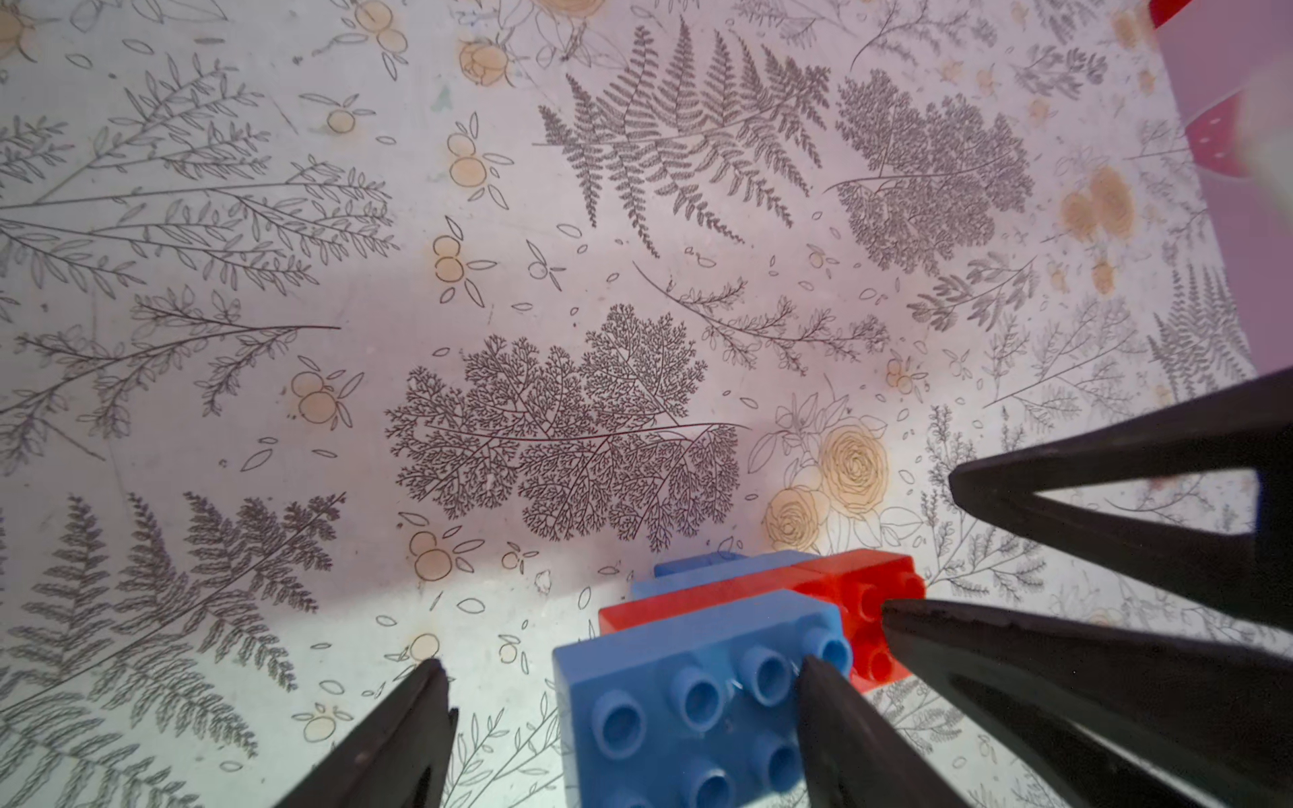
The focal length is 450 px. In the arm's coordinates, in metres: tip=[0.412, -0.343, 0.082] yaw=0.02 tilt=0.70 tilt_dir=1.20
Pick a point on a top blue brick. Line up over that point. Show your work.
Top blue brick: at (698, 698)
Spot straight below the gripper: (629, 675)
Error right in the picture ≈ 0.008 m
Error up in the picture ≈ 0.001 m
Picture right, in the arm's axes = (cos(yaw), sin(yaw)) = (cos(0.02), sin(0.02)) = (1.000, 0.020)
Picture up, in the arm's axes = (-sin(yaw), cos(yaw)) = (-0.020, 1.000)
Move = error right × picture right + error up × picture up = 0.008 × (1.000, 0.020) + 0.001 × (-0.020, 1.000) = (0.008, 0.001) m
Target = tip + move = (0.412, -0.343) + (0.008, 0.001) = (0.420, -0.342) m
Distance to move = √(0.008² + 0.001²) = 0.008 m
Lined up before moving (within 0.02 m)? 0.008 < 0.02, so yes
